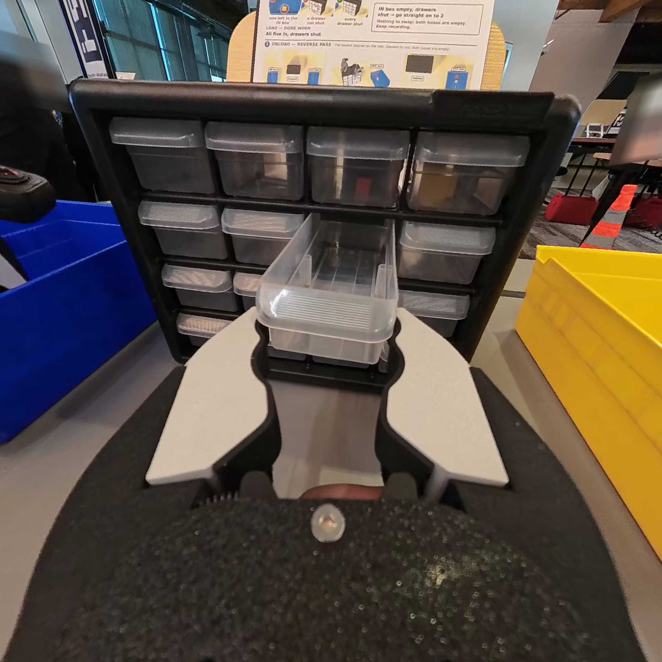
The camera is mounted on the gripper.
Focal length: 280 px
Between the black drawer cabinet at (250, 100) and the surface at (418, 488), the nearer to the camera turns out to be the surface at (418, 488).
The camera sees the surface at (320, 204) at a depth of 17.7cm.
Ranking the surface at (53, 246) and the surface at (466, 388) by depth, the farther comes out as the surface at (53, 246).
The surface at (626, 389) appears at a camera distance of 18.8cm.
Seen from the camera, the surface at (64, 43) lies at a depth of 389.3cm.
